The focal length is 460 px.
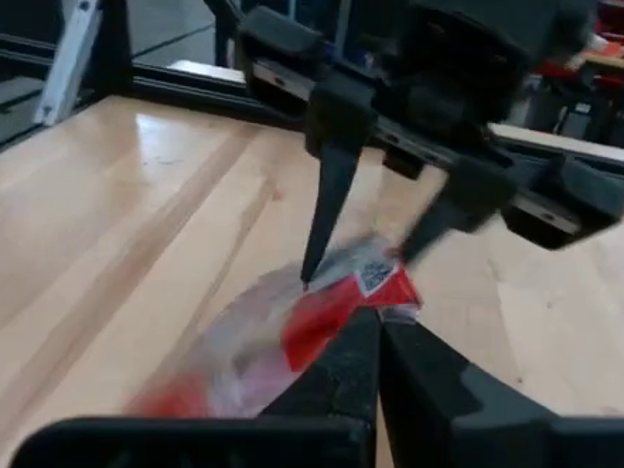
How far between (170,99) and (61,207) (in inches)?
8.92

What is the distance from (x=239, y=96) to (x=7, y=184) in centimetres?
25.6

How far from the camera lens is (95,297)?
0.863 feet

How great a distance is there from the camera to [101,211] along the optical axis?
0.334 meters

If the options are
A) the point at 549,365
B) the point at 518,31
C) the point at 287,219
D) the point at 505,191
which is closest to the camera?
the point at 518,31

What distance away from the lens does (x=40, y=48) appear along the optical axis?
0.545 metres

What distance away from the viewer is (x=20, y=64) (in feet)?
1.727

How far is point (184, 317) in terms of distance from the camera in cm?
25.9

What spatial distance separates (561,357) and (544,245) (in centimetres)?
9.2

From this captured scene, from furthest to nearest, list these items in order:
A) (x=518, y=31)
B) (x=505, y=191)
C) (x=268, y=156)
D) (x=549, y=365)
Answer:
(x=268, y=156) > (x=549, y=365) > (x=505, y=191) > (x=518, y=31)

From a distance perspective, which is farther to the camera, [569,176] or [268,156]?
[268,156]

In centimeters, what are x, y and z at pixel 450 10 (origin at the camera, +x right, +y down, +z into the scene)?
(5.2, -8.3, 17.1)

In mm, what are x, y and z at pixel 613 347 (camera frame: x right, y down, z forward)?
(194, 73, 285)

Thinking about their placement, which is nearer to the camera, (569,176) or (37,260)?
(569,176)

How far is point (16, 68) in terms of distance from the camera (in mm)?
531

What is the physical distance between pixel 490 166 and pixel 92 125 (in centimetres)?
39.4

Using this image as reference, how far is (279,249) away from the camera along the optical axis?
32.3 cm

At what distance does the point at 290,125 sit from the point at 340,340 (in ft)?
1.447

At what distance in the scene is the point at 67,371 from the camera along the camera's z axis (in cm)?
22.0

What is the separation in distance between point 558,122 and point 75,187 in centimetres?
258.3

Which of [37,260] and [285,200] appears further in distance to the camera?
[285,200]

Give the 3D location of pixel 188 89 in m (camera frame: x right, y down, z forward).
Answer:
(-0.138, -0.162, 0.524)

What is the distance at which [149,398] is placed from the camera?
8.41 inches
